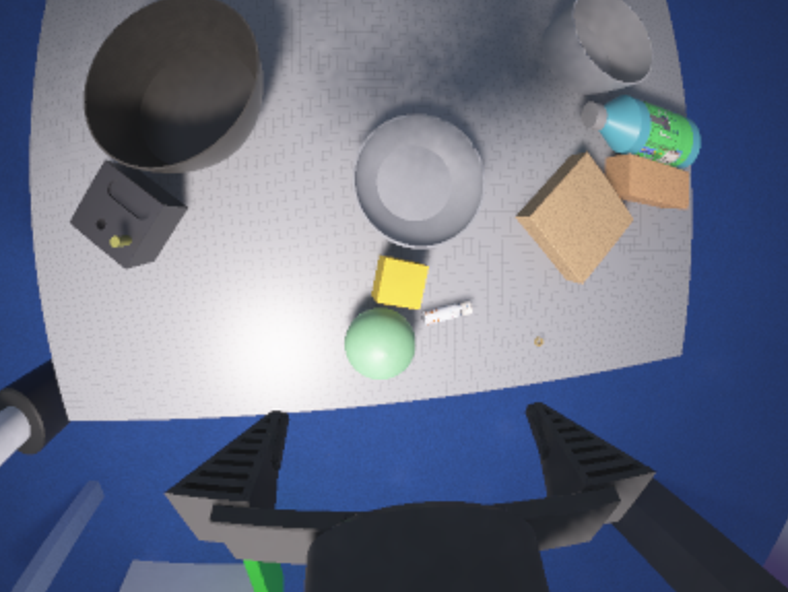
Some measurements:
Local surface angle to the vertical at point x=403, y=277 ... 90°
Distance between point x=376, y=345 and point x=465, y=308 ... 0.111 metres
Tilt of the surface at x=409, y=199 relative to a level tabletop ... 0°
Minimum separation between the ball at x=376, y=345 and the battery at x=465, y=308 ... 0.021 metres
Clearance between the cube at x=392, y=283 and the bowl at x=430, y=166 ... 0.013 metres
